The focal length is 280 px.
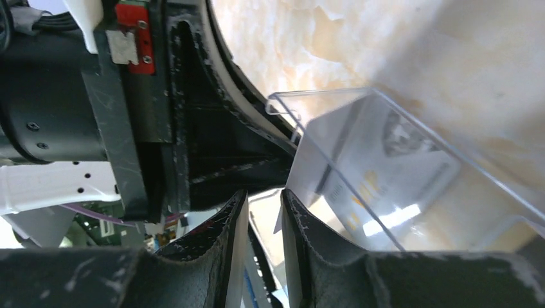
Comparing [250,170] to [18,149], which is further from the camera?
[250,170]

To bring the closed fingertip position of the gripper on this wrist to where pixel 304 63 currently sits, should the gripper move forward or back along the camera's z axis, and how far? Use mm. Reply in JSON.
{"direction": "forward", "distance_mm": 56}

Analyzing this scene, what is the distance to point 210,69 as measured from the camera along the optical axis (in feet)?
0.30

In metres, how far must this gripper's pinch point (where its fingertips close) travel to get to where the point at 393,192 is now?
0.07

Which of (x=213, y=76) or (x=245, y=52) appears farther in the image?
(x=245, y=52)

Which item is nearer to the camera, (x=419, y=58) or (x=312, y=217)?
(x=312, y=217)

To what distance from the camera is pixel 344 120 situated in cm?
16.0

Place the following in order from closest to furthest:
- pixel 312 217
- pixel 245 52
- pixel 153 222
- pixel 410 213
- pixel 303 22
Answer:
pixel 312 217 → pixel 153 222 → pixel 410 213 → pixel 303 22 → pixel 245 52

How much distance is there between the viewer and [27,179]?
12.59 inches

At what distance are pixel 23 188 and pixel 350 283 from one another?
40.6 centimetres

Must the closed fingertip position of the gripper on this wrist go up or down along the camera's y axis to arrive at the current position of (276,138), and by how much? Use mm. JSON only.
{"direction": "up", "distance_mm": 29}

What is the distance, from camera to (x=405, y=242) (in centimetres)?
15.0

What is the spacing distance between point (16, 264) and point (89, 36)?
0.07m

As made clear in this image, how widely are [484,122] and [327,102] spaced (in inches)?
3.80

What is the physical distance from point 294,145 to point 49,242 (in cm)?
79.4

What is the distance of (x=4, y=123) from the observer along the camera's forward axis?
9.4 cm

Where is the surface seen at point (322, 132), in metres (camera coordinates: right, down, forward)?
(0.027, -0.013, 0.153)

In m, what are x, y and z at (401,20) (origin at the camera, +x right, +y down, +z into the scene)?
(0.061, -0.064, 0.131)

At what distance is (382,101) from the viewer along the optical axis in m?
0.15

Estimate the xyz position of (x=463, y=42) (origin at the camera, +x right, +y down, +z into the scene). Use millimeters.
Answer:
(76, -45, 109)

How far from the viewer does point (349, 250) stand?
7.2 cm

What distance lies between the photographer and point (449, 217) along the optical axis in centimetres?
12.6

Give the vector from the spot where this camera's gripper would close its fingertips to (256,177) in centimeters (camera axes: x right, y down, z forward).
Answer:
(-0.5, -0.9, 0.4)

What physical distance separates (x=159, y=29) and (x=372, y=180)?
0.444 ft

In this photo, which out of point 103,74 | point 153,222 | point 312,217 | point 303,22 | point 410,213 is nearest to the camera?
point 103,74

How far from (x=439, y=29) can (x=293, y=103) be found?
0.406 feet

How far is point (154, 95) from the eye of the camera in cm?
9.1
